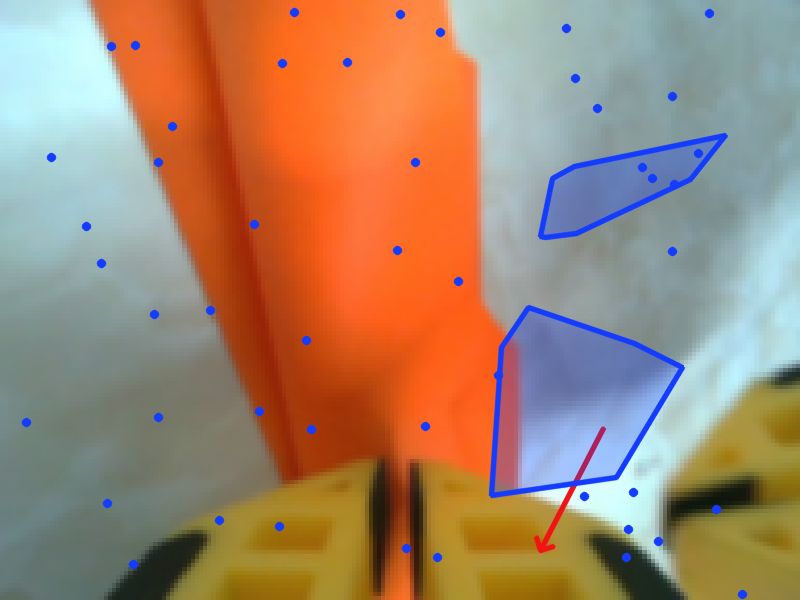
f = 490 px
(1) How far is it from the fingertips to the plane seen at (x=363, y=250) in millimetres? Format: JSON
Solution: {"value_mm": 45}
